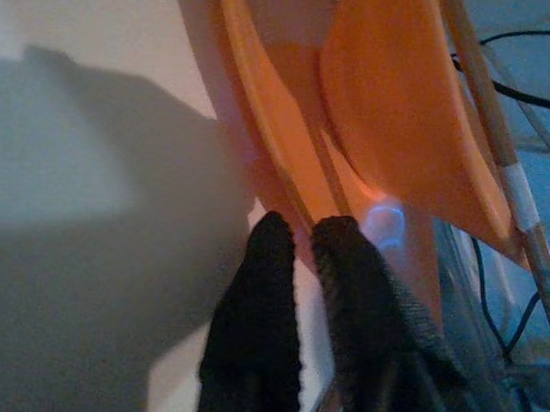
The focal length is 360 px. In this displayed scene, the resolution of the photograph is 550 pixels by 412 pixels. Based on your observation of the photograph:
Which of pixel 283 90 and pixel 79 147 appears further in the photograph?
pixel 283 90

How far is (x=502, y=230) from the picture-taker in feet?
0.406

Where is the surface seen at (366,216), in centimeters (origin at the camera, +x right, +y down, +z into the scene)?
(4.5, 0.5, 17.7)

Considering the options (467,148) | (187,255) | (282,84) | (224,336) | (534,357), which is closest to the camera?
(224,336)

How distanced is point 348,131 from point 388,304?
4.28 inches

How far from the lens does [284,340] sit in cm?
6.2

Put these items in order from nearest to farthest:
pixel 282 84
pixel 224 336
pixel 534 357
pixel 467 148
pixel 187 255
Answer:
pixel 224 336, pixel 187 255, pixel 467 148, pixel 282 84, pixel 534 357

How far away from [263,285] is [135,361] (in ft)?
0.103

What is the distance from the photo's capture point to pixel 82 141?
0.075 metres

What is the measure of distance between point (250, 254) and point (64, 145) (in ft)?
0.144

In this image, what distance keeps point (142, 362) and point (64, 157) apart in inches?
1.76

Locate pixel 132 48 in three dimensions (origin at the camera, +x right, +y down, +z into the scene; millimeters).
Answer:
(-35, -38, 87)

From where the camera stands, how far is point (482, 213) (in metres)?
0.124

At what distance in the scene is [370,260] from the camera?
0.074 meters

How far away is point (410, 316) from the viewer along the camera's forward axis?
0.210 feet

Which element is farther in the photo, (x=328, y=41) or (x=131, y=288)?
(x=328, y=41)

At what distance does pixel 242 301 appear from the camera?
2.62 inches

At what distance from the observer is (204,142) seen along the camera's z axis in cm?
10.2

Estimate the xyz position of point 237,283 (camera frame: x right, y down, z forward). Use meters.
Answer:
(-0.007, 0.015, 0.071)

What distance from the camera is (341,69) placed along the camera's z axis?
5.68 inches

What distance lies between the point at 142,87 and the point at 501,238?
0.125 meters

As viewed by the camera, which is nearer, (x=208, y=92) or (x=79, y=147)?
(x=79, y=147)

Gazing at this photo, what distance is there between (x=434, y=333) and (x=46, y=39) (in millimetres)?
93
